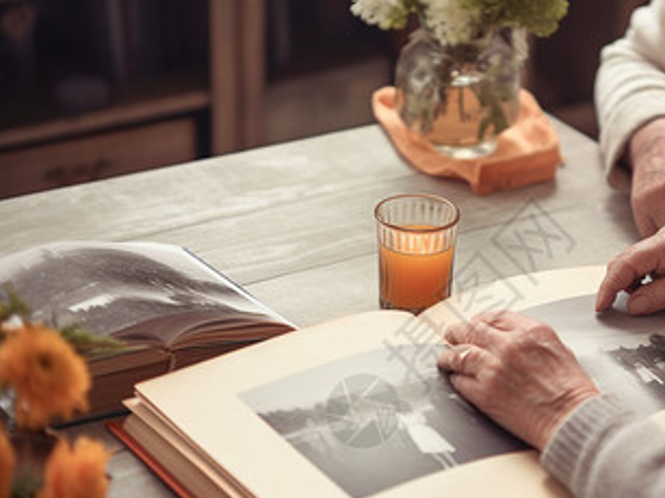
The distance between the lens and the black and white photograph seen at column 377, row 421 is 122 cm.
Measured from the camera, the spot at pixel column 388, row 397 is 124 cm away.
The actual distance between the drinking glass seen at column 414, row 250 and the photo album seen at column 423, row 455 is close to 24 cm.
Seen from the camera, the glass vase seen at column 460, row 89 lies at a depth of 161 cm.
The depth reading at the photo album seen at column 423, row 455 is 119 cm.
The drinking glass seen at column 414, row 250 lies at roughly 139 cm from the camera.
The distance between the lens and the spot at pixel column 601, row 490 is 116 cm.
